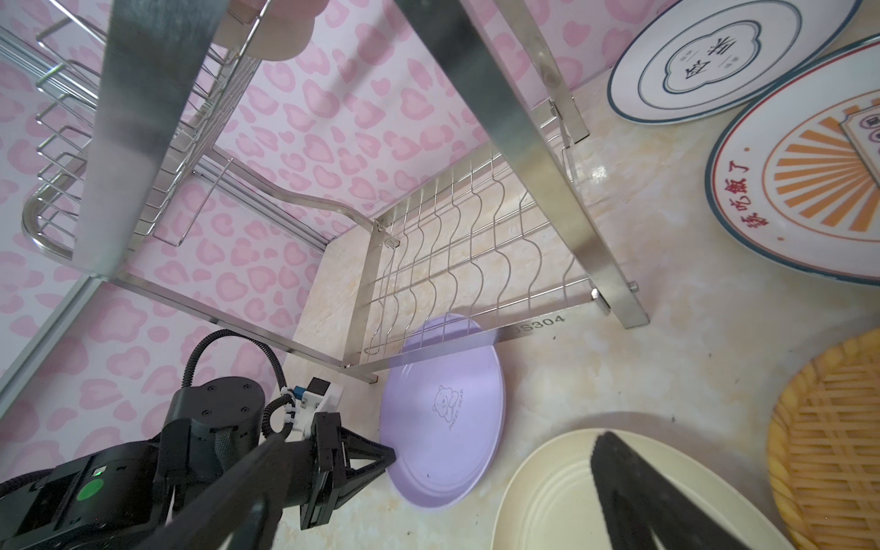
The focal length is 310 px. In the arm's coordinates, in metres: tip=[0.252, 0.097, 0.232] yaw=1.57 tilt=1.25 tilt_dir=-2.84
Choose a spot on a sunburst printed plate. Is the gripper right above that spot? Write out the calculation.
Sunburst printed plate: at (793, 170)
Going straight down, the gripper lands at: (639, 498)
Error right in the image ≈ 0.188 m
Error up in the image ≈ 0.192 m
Image right, in the arm's axes = (cos(yaw), sin(yaw)) = (cos(1.57), sin(1.57)) = (0.001, 1.000)
Image up, in the arm's axes = (-sin(yaw), cos(yaw)) = (-1.000, 0.001)
Move = error right · image right + error up · image up = 0.188 · (0.001, 1.000) + 0.192 · (-1.000, 0.001) = (-0.192, 0.188) m
Target = tip + move = (0.252, 0.097) + (-0.192, 0.188) = (0.060, 0.285) m
Distance to move = √((-0.192)² + 0.188²) = 0.269 m
Lined up (within 0.02 m)? 0.269 ≥ 0.02, so no
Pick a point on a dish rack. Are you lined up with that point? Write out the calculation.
Dish rack: at (490, 249)
Going straight down, the gripper lands at: (639, 498)
Error right in the image ≈ -0.082 m
Error up in the image ≈ 0.274 m
Image right, in the arm's axes = (cos(yaw), sin(yaw)) = (cos(1.57), sin(1.57)) = (0.001, 1.000)
Image up, in the arm's axes = (-sin(yaw), cos(yaw)) = (-1.000, 0.001)
Move = error right · image right + error up · image up = -0.082 · (0.001, 1.000) + 0.274 · (-1.000, 0.001) = (-0.274, -0.082) m
Target = tip + move = (0.252, 0.097) + (-0.274, -0.082) = (-0.022, 0.015) m
Distance to move = √((-0.274)² + (-0.082)²) = 0.286 m
Lined up (within 0.02 m)? 0.286 ≥ 0.02, so no
